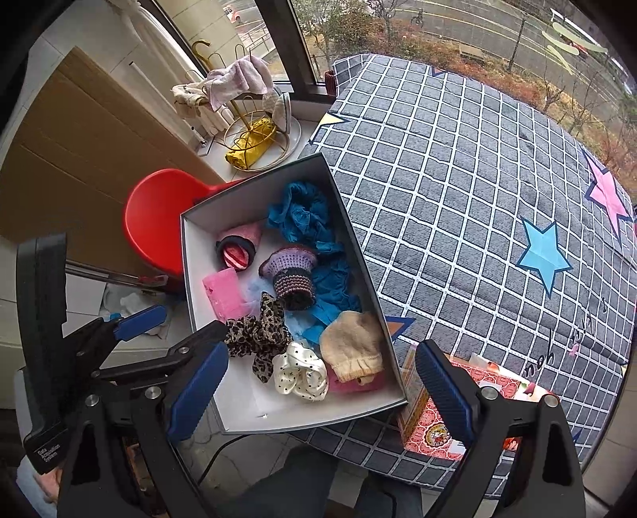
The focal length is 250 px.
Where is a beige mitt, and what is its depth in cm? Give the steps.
Pixel: (350, 343)
Endpoints: (350, 310), (352, 380)
Span in pixels = √((352 − 350)² + (380 − 310)²) = 70 px
Actual span ≈ 7.2 cm
Depth = focal length × actual span ÷ span in pixels = 250 × 7.2 ÷ 70 = 25.7 cm
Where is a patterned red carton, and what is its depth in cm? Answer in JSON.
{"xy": [430, 414], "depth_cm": 14.3}
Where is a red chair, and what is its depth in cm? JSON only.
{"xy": [155, 215], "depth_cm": 56.5}
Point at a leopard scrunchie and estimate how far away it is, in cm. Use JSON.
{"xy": [259, 335], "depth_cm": 25.2}
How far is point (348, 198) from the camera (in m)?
0.35
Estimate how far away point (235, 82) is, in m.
0.58
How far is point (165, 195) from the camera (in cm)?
57.9
